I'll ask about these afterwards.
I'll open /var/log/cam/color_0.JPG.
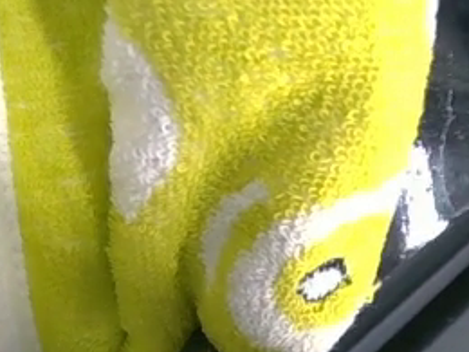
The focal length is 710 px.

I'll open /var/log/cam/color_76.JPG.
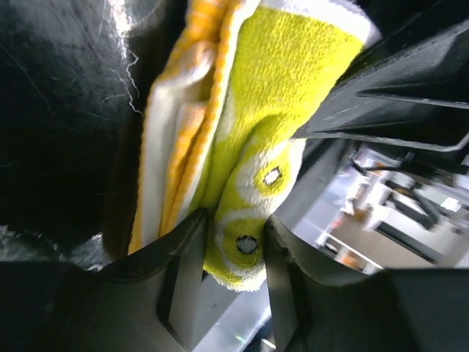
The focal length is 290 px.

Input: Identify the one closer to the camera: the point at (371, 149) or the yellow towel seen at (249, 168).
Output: The yellow towel seen at (249, 168)
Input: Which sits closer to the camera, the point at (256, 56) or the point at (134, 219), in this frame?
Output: The point at (256, 56)
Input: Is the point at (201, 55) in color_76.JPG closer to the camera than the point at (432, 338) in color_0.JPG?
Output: Yes
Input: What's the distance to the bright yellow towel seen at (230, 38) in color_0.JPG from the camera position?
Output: 10 centimetres
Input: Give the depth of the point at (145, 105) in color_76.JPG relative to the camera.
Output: 10 centimetres
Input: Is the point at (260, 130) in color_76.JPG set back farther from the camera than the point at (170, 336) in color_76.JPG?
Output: Yes
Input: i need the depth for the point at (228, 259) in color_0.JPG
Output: 11 centimetres
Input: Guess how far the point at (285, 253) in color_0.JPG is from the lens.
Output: 11 centimetres
